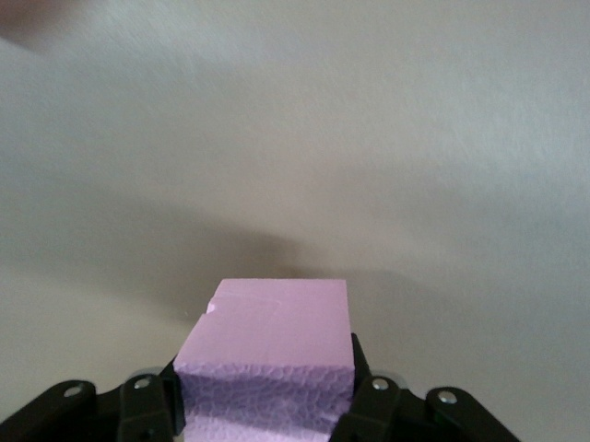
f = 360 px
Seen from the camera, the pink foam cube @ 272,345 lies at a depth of 11.9 cm.
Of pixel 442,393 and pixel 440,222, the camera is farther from pixel 440,222.
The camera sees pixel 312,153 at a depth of 19.7 cm.
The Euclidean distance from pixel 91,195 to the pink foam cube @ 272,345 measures 15.9 cm.
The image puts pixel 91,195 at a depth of 21.3 cm.
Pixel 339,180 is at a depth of 20.0 cm.
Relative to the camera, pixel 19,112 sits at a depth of 20.0 cm.
